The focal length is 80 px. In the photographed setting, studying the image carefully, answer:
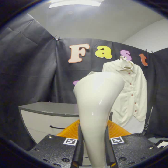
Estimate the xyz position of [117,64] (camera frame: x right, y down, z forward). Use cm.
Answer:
(26.2, -18.4, 55.5)

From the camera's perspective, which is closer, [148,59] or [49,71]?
[49,71]

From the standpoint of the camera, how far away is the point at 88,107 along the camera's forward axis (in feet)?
0.334

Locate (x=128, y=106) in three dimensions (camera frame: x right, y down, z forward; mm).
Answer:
(319, 190, 472)

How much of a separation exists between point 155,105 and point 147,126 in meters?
0.551

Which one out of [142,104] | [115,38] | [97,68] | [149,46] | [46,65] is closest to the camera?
[142,104]

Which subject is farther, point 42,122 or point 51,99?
point 51,99

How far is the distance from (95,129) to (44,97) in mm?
696

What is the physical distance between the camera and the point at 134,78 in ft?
1.750

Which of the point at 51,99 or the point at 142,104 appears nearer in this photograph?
the point at 142,104

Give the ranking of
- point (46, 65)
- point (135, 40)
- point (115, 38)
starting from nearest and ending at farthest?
1. point (46, 65)
2. point (135, 40)
3. point (115, 38)

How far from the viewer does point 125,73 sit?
1.770 ft

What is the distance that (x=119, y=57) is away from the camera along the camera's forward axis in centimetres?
93.8

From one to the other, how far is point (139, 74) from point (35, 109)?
2.712ft

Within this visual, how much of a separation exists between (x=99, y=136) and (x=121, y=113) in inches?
18.63

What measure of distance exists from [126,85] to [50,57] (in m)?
0.829

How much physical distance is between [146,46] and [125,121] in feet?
6.169

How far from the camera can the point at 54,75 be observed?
0.790m

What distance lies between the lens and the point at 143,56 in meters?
0.985

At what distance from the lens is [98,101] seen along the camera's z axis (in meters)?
0.100

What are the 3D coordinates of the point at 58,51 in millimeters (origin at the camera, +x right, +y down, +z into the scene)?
(-337, -465, 841)

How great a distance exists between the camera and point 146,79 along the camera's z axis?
0.904 metres

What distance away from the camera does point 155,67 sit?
0.907 meters
